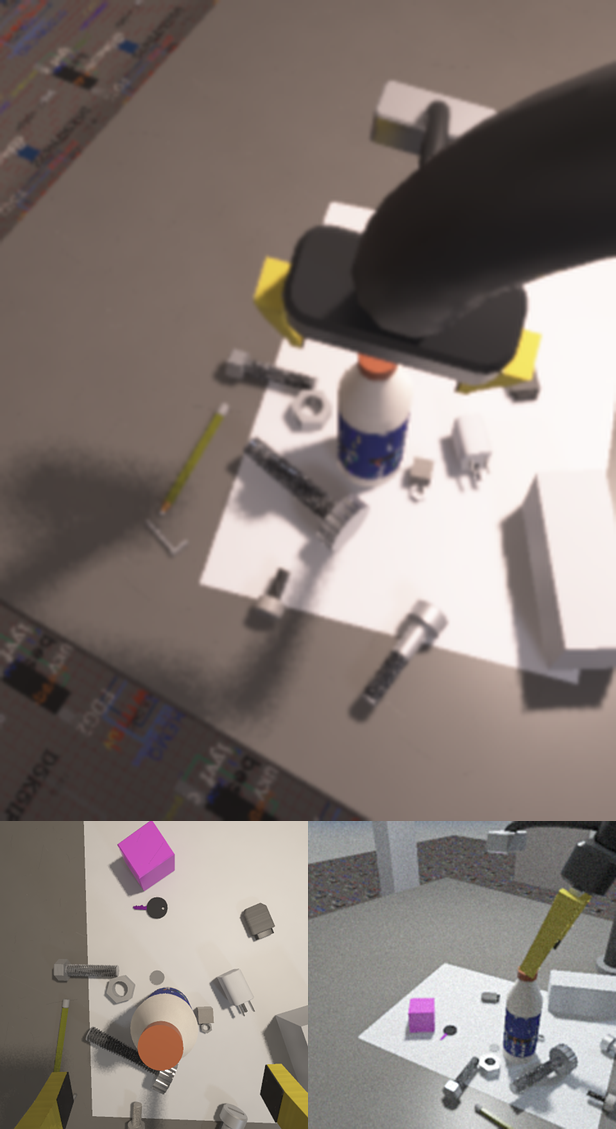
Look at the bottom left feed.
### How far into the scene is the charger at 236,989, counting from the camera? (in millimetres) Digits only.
288

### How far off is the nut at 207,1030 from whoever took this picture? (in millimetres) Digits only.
322

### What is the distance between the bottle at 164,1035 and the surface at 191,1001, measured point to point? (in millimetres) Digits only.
171

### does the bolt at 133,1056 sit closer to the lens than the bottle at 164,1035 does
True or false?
false

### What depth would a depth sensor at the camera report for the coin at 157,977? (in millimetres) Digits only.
328

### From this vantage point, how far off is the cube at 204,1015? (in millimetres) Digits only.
308

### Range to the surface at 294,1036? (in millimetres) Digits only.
279

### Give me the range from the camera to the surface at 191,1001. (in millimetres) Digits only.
327

